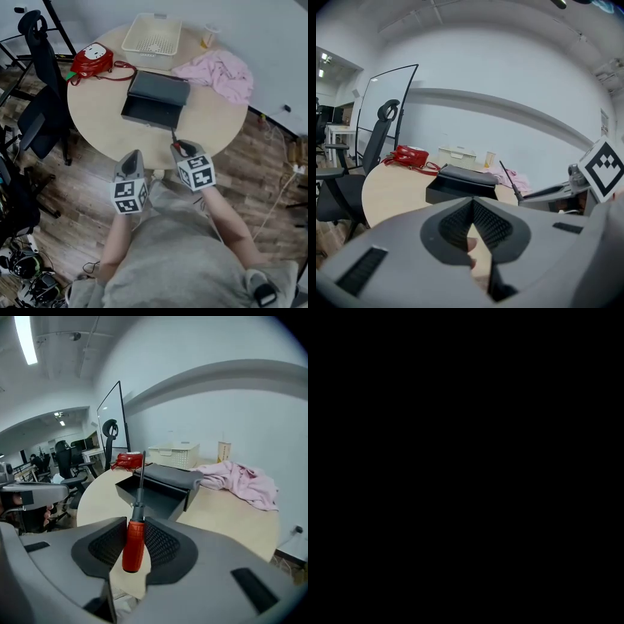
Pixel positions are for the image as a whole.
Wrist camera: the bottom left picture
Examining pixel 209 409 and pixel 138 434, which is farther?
pixel 138 434

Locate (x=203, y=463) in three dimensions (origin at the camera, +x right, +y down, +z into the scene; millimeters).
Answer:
(411, -57, 725)

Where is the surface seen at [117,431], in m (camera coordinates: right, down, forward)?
(-0.366, -0.394, 0.832)

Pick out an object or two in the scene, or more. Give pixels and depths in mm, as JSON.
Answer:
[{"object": "screwdriver", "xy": [133, 543], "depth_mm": 93}, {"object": "drawer", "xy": [154, 492], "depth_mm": 351}]

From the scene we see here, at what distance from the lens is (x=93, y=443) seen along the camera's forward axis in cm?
316.9

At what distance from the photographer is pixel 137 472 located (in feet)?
1.25

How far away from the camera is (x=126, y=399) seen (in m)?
1.10

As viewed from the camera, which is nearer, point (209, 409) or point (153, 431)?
point (209, 409)

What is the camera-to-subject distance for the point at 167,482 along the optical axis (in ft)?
0.96

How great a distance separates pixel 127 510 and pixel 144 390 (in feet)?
3.95

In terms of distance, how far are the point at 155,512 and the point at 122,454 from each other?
0.53 m

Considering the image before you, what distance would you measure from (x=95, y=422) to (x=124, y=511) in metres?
2.85

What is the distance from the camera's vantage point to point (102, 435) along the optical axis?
69.99 inches

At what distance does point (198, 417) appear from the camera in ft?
2.49

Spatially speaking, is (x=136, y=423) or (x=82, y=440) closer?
(x=136, y=423)

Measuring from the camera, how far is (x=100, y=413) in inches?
59.67

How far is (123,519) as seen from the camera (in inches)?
3.79

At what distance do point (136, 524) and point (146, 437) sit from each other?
134.5cm
